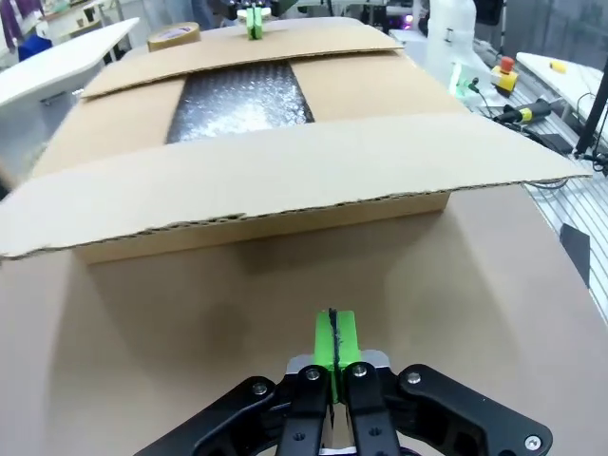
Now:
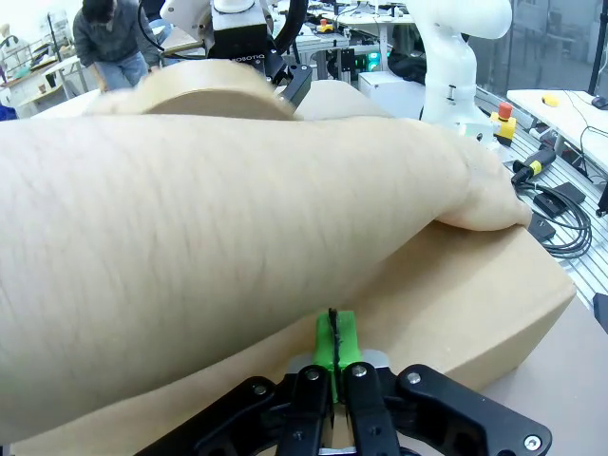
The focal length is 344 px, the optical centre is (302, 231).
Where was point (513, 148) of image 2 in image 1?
[511, 99]
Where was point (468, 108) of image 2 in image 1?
[466, 51]
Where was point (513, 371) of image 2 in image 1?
[437, 214]
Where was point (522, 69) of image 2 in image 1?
[556, 53]
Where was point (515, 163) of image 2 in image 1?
[506, 107]
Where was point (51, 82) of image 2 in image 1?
[89, 16]
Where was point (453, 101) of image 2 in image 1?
[450, 42]
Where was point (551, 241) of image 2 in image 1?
hidden
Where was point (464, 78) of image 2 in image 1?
[462, 23]
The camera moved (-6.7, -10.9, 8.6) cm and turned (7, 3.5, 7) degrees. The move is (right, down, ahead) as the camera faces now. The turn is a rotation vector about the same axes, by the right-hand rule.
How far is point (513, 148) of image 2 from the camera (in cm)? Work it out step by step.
Same point in image 1: (511, 99)
Lens distortion: too large to triangulate
Estimated depth ≈ 75.1 cm
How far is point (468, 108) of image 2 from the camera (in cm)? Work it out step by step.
Same point in image 1: (466, 51)
Lens distortion: too large to triangulate
Estimated depth ≈ 65.0 cm
